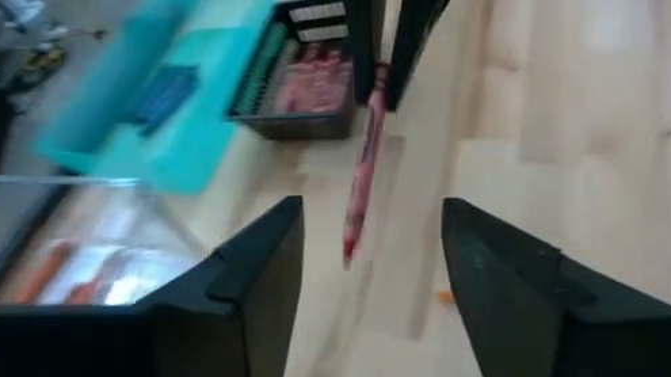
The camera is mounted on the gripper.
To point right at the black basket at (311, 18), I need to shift 3.6 centimeters left and 1.8 centimeters up.
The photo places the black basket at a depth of 45.1 centimeters.
